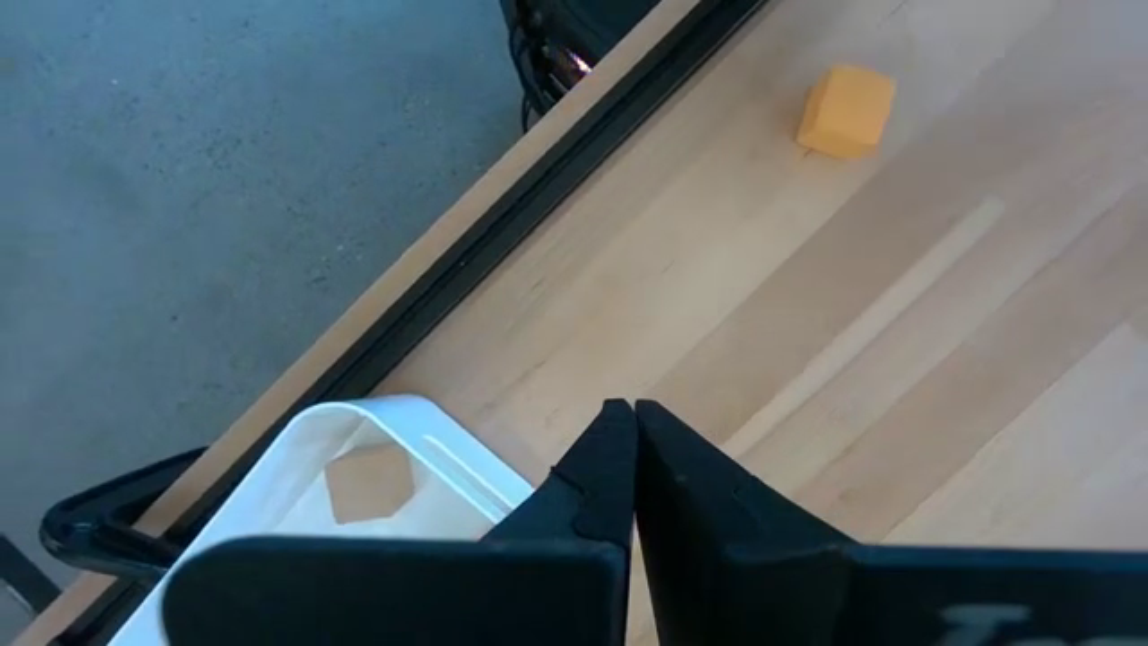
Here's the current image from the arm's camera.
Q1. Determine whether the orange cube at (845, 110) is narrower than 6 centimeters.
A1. Yes.

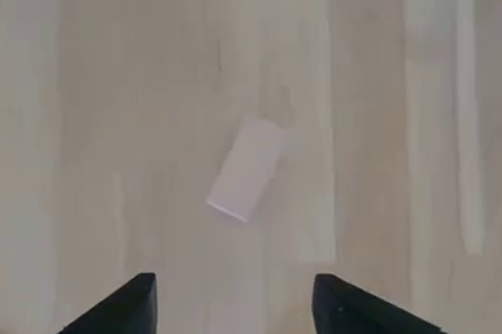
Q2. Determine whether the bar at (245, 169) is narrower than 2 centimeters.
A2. No.

